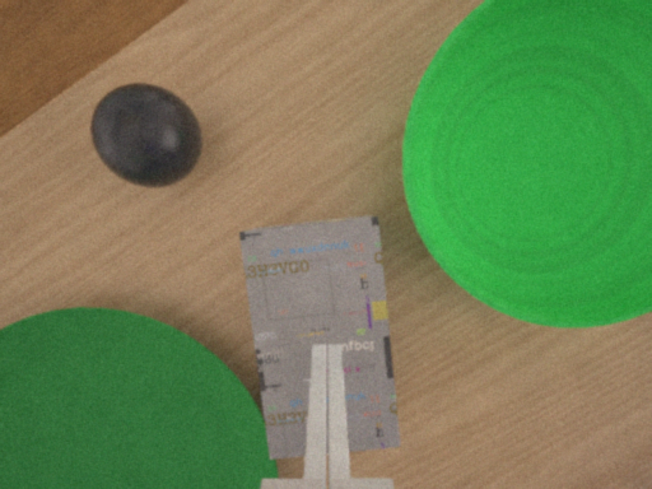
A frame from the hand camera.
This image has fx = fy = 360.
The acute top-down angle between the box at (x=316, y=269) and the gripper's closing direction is 84 deg.
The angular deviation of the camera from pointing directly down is 6 deg.
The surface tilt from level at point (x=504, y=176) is 0 deg.
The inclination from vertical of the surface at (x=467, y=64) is 49 deg.
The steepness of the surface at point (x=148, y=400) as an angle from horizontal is 0 deg.
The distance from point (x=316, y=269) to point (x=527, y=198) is 14.4 cm.
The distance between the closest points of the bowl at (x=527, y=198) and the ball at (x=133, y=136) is 11.2 cm.
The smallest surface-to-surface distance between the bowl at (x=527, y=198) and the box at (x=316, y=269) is 1.7 cm.
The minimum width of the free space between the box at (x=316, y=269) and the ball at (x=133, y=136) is 4.6 cm.
